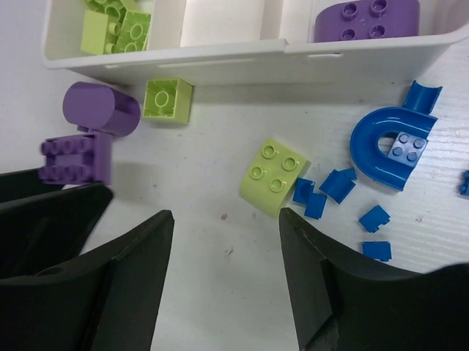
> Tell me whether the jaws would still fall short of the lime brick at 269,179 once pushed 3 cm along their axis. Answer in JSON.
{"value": true}
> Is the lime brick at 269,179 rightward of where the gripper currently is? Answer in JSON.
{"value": true}
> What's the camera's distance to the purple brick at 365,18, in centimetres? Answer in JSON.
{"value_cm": 17.1}
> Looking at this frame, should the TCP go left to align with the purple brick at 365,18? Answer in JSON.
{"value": false}
